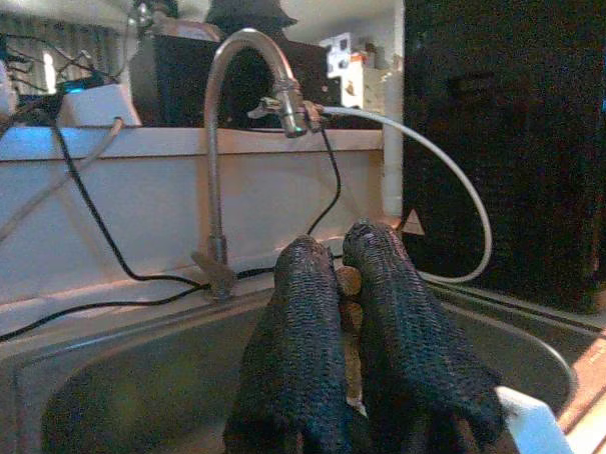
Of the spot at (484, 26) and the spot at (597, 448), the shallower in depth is the spot at (597, 448).
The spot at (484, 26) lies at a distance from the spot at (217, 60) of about 35 cm.
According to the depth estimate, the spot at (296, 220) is 70 cm from the camera.
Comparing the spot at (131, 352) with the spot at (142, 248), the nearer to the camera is the spot at (131, 352).
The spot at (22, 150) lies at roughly 44 cm from the camera.
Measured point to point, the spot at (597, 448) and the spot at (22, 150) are 59 cm apart.
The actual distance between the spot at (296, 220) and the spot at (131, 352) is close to 34 cm.
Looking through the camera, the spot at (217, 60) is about 48 cm away.
